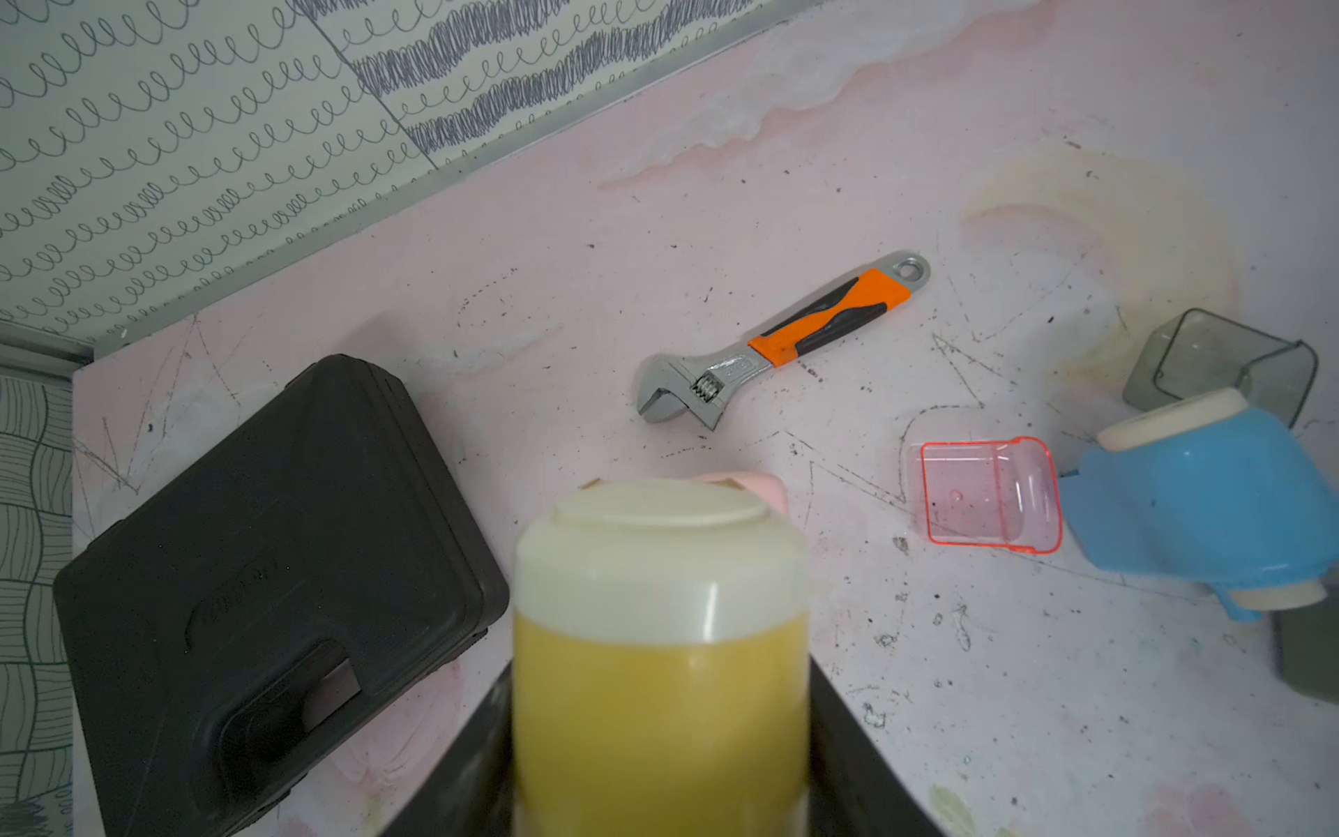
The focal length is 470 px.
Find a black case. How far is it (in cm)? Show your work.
Location: (304, 556)
Endpoints: (160, 491), (354, 731)
Span in the image = √((354 − 160)² + (731 − 491)²) = 309 px
Actual span ≈ 18.8 cm
Distance = focal length × actual span / span in the image = 470 × 18.8 / 309 = 28.6 cm
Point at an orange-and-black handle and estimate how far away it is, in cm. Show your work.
Location: (881, 286)
Endpoints: (761, 354), (924, 261)
Span in the image = √((924 − 761)² + (354 − 261)²) = 188 px
Actual span ≈ 12.0 cm
Distance = focal length × actual span / span in the image = 470 × 12.0 / 188 = 30.0 cm
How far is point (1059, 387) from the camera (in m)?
0.277
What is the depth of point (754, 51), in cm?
37.0
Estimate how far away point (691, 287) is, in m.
0.333
